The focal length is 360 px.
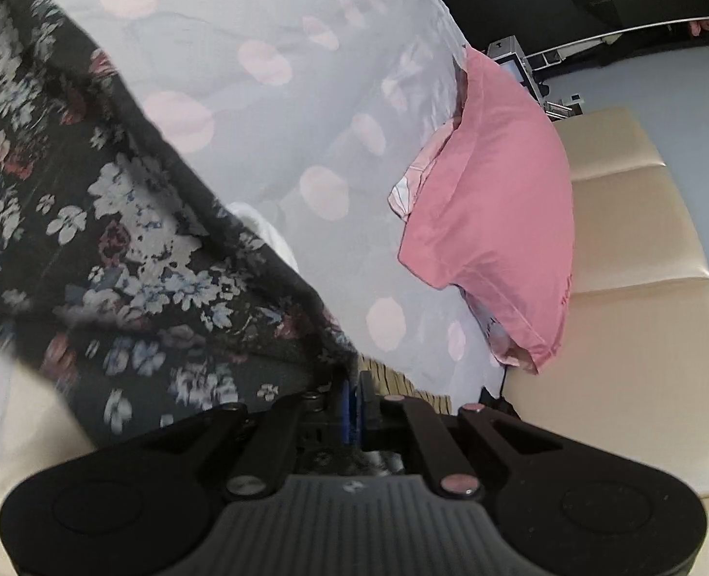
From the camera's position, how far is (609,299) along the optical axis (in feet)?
2.240

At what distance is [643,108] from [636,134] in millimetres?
531

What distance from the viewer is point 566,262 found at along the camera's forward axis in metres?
0.669

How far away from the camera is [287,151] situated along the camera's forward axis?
0.375m

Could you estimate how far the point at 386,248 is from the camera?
485 millimetres

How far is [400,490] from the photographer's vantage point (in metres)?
0.056

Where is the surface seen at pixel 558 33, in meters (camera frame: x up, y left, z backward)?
(1.584, -1.260, -1.589)

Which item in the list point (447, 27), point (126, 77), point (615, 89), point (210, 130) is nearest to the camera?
point (126, 77)

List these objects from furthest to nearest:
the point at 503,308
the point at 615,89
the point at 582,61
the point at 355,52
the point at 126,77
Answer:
1. the point at 582,61
2. the point at 615,89
3. the point at 503,308
4. the point at 355,52
5. the point at 126,77

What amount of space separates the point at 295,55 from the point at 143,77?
0.730 ft

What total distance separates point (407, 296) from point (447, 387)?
0.173m

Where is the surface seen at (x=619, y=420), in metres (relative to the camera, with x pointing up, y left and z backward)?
(-0.240, -0.489, -0.510)

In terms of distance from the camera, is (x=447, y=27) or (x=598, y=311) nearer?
(x=598, y=311)

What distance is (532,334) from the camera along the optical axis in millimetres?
648

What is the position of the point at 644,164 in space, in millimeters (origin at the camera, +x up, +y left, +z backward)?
(395, -910, -833)

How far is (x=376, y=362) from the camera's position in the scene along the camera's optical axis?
0.429 meters

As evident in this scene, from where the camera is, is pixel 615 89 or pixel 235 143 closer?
pixel 235 143

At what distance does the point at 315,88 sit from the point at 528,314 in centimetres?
52.3

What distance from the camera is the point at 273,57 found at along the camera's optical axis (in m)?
0.372

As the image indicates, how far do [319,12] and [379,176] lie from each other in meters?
0.292

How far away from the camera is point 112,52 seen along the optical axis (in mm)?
220

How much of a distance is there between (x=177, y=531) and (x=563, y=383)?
761mm
